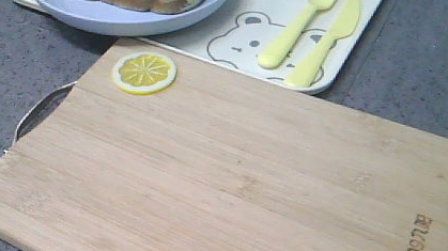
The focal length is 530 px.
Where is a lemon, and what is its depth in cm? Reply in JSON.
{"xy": [140, 73], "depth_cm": 47.4}
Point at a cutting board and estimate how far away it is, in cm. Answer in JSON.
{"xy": [304, 215], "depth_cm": 37.3}
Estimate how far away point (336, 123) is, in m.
0.427
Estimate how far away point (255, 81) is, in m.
0.464
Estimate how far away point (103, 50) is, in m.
0.529
